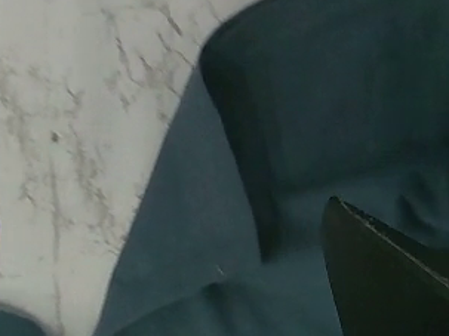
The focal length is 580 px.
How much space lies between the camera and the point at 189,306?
0.848ft

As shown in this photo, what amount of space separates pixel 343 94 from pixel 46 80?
14.3 cm

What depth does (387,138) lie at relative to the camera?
0.239 metres

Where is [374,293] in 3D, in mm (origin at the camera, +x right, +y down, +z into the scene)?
(29, 25, 119)

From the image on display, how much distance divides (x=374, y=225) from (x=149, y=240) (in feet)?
0.497

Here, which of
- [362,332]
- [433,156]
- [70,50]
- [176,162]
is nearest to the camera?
[362,332]

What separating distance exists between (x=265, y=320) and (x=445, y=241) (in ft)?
0.257

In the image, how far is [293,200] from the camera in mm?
248

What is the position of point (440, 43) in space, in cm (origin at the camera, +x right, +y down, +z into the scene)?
(8.5, -5.0, 23.6)

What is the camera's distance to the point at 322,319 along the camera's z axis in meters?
0.245

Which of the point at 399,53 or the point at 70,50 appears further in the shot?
the point at 70,50

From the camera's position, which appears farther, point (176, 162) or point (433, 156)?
point (176, 162)

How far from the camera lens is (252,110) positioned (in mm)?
253

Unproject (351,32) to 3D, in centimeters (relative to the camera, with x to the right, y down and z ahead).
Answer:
(5.3, -5.7, 24.4)

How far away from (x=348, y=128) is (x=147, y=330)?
0.413ft

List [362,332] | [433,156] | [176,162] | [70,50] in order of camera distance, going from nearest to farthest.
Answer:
[362,332], [433,156], [176,162], [70,50]

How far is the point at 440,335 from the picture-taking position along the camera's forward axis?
0.303ft

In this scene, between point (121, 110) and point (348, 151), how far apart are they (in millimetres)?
106

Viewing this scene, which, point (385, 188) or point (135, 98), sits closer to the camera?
point (385, 188)

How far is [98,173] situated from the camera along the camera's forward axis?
0.274 m

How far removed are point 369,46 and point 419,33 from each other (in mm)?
20

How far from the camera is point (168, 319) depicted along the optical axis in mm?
261

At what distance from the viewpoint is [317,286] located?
0.245 meters
